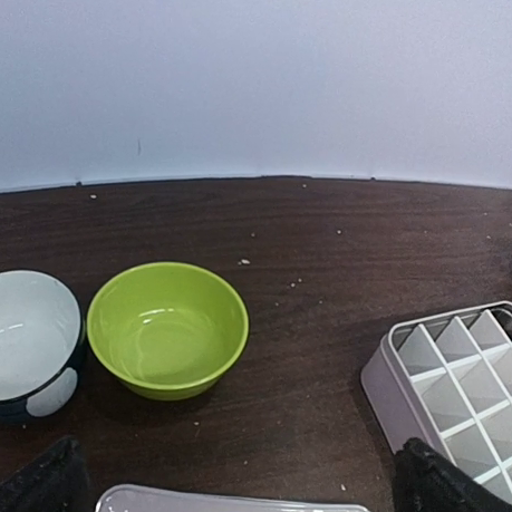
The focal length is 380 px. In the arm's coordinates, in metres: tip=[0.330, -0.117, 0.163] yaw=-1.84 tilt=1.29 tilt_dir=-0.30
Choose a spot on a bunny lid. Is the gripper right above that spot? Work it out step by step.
Bunny lid: pixel (228, 511)
Spot straight below the gripper: below the picture
Offset right in the picture ≈ 0.008 m
Offset up in the picture ≈ 0.020 m
Picture right, in the arm's axes = (cos(yaw), sin(yaw)) = (cos(-1.84), sin(-1.84)) = (-0.266, -0.964)
Picture up, in the arm's axes = (-sin(yaw), cos(yaw)) = (0.964, -0.266)
Move = offset right · picture right + offset up · picture up = 0.008 · (-0.266, -0.964) + 0.020 · (0.964, -0.266) = (0.017, -0.013) m
Goal = tip + move = (0.330, -0.117) + (0.017, -0.013) = (0.347, -0.130) m
Distance to move = √(0.017² + (-0.013)²) = 0.021 m
Lined up (within 0.02 m)? 0.021 ≥ 0.02, so no
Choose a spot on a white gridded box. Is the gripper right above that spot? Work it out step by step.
White gridded box: pixel (480, 393)
Spot straight below the gripper: below the picture
Offset right in the picture ≈ 0.210 m
Offset up in the picture ≈ 0.093 m
Picture right, in the arm's axes = (cos(yaw), sin(yaw)) = (cos(-1.84), sin(-1.84)) = (-0.266, -0.964)
Picture up, in the arm's axes = (-sin(yaw), cos(yaw)) = (0.964, -0.266)
Move = offset right · picture right + offset up · picture up = 0.210 · (-0.266, -0.964) + 0.093 · (0.964, -0.266) = (0.034, -0.227) m
Goal = tip + move = (0.330, -0.117) + (0.034, -0.227) = (0.364, -0.344) m
Distance to move = √(0.034² + (-0.227)²) = 0.230 m
Lined up (within 0.02 m)? 0.230 ≥ 0.02, so no
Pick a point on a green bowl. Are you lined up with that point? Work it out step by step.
Green bowl: pixel (166, 326)
Spot straight below the gripper: below the picture
Offset right in the picture ≈ -0.046 m
Offset up in the picture ≈ 0.162 m
Picture right, in the arm's axes = (cos(yaw), sin(yaw)) = (cos(-1.84), sin(-1.84)) = (-0.266, -0.964)
Picture up, in the arm's axes = (-sin(yaw), cos(yaw)) = (0.964, -0.266)
Move = offset right · picture right + offset up · picture up = -0.046 · (-0.266, -0.964) + 0.162 · (0.964, -0.266) = (0.168, 0.001) m
Goal = tip + move = (0.330, -0.117) + (0.168, 0.001) = (0.498, -0.116) m
Distance to move = √(0.168² + 0.001²) = 0.168 m
Lined up (within 0.02 m)? 0.168 ≥ 0.02, so no
